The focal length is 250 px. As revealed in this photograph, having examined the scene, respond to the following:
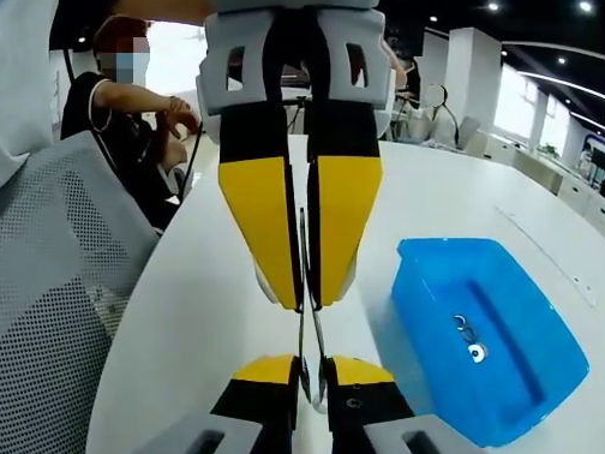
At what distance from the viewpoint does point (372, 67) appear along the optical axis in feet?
0.267

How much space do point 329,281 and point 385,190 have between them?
0.373m

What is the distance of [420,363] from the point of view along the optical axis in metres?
0.150

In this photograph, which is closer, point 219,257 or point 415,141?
point 219,257

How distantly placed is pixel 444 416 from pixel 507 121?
211.47 inches

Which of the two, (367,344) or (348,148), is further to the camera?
(367,344)

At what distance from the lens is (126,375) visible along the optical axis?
0.414ft

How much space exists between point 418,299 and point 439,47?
5137mm

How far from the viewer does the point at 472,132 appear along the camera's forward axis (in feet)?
6.200

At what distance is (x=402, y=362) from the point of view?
0.153m

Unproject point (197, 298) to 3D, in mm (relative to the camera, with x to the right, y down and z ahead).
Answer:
(-91, 60, 199)

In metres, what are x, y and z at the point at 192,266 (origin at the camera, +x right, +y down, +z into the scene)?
(-0.109, 0.037, 0.233)

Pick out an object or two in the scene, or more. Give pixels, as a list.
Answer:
- grey mesh chair (39, 346)
- thin metal tweezers (319, 339)
- container (529, 363)

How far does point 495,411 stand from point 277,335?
17.6cm

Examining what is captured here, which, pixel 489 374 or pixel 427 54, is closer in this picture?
pixel 489 374

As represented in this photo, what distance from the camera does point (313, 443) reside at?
0.346ft

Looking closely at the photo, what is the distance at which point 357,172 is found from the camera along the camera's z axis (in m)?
0.075

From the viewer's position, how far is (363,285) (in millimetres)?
223
